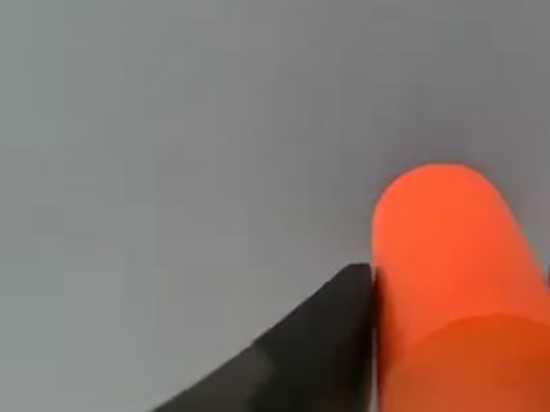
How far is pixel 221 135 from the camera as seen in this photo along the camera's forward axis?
13.4 centimetres

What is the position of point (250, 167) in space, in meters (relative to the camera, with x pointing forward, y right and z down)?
(0.136, -0.005, -0.008)

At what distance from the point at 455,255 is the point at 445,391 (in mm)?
22

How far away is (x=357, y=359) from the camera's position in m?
0.09

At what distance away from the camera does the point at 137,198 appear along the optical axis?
0.14 meters

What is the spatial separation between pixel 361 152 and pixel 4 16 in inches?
2.90

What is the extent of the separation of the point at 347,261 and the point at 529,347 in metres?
0.07

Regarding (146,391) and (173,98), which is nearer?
(173,98)

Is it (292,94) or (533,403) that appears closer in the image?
(533,403)

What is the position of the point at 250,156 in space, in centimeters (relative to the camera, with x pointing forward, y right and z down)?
(13.5, -0.5, -1.1)

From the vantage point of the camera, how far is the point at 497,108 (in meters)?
0.12

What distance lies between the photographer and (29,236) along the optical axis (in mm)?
148

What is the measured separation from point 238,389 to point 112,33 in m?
0.09

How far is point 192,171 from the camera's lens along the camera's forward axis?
0.452ft

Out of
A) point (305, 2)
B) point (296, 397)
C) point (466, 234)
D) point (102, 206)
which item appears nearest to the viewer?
point (296, 397)

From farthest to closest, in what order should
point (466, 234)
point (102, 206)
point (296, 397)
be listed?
point (102, 206)
point (466, 234)
point (296, 397)

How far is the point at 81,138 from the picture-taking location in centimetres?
13.8

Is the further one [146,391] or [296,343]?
[146,391]

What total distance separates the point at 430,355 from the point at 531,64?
7.1 centimetres

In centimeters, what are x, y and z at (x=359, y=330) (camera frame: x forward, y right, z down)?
(8.5, 1.2, 1.7)

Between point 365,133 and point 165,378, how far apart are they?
0.08 m

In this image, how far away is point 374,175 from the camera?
0.435 feet

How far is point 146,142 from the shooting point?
0.448ft
